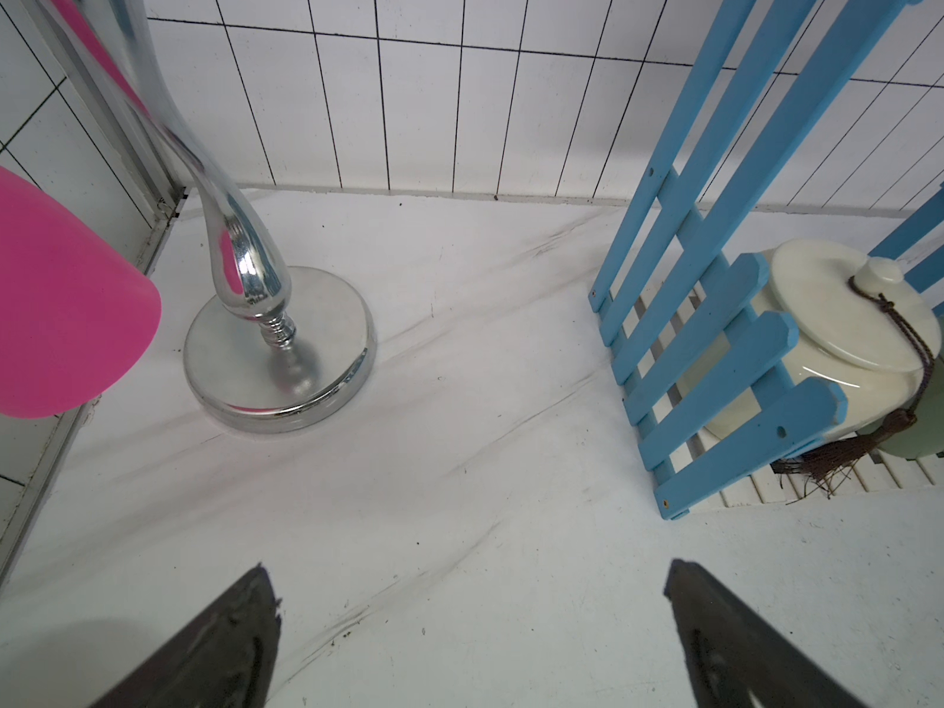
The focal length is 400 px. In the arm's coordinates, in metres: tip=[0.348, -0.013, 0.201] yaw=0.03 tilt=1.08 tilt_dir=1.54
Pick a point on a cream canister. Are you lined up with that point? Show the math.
Cream canister: pixel (852, 344)
Going straight down, the gripper lands at: (427, 622)
Offset right in the image ≈ 0.220 m
Offset up in the image ≈ 0.115 m
Image right, in the arm's axes = (cos(yaw), sin(yaw)) = (cos(0.03), sin(0.03)) = (1.000, 0.030)
Image up, in the arm's axes = (-sin(yaw), cos(yaw)) = (-0.030, 1.000)
Move = offset right × image right + offset up × image up = 0.220 × (1.000, 0.030) + 0.115 × (-0.030, 1.000) = (0.217, 0.122) m
Goal = tip + move = (0.348, -0.013) + (0.217, 0.122) = (0.565, 0.109) m
Length of the move = √(0.217² + 0.122²) = 0.249 m
Lined up (within 0.02 m)? 0.249 ≥ 0.02, so no
